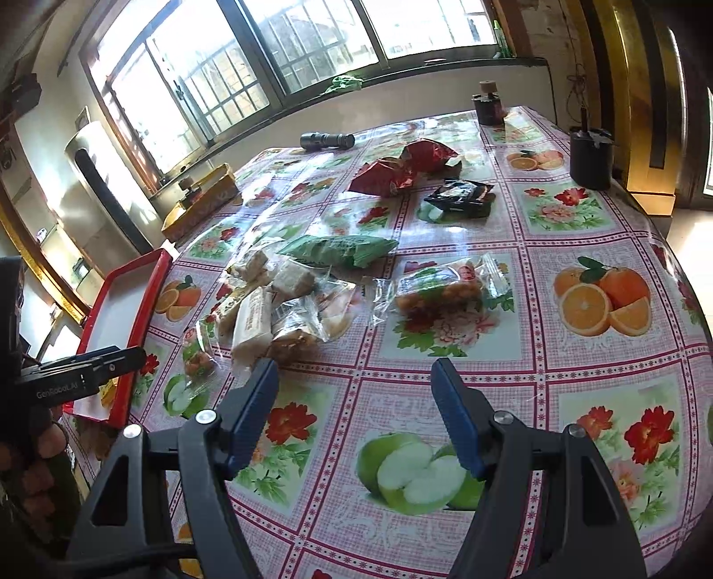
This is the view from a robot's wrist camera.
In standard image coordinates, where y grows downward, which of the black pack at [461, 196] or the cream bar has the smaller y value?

the black pack

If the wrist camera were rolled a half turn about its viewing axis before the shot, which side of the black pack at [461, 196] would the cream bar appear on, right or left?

right

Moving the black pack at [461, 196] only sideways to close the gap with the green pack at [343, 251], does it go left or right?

left

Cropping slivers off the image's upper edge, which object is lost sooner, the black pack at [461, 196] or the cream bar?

the black pack

